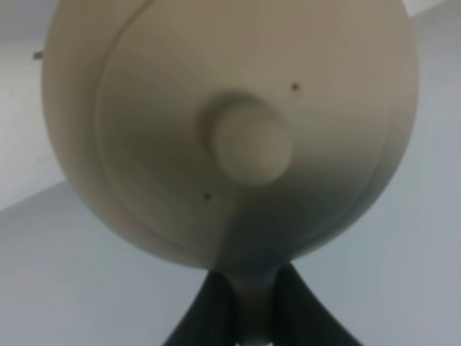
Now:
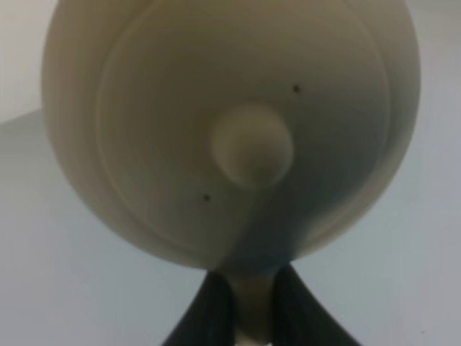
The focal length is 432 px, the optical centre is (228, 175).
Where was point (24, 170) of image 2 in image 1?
[19, 258]
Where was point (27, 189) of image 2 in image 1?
[22, 278]
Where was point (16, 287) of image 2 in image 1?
out of view
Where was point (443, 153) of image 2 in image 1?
[445, 194]
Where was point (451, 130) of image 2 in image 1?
[448, 171]
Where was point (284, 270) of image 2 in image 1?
on the gripper
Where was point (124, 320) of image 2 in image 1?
out of view
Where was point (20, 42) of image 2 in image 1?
[17, 121]
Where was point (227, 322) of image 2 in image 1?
on the gripper
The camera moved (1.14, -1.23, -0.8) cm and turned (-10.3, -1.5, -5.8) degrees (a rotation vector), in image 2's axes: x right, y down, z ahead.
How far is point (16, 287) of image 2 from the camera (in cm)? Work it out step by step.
In image 1: out of view, so can't triangulate
Depth ≈ 39.5 cm
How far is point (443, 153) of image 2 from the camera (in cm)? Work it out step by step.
In image 1: (445, 194)
Lens distortion: small
Without the rotation = (445, 194) rotated by (10.3, 1.5, 5.8) degrees = (461, 139)
Disparity in x = 461 − 443 = 18 px
Pixels from centre = 461 − 228 = 233 px
Depth = (focal length × move right − pixels from centre × move ahead) ÷ disparity = (432 × 1.14 − 233 × (-0.8)) ÷ 18 = (492.48 − (-186.4)) ÷ 18 = 678.88 ÷ 18 = 37.7 cm
